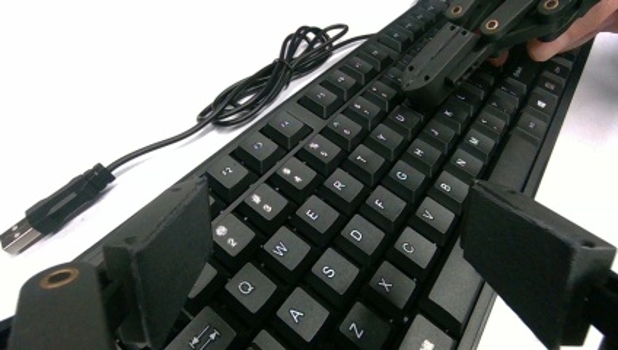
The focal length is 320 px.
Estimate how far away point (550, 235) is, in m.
0.062
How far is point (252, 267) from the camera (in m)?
0.113
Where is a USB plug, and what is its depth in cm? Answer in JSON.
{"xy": [57, 209], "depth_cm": 13.0}
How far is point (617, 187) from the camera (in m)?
0.180
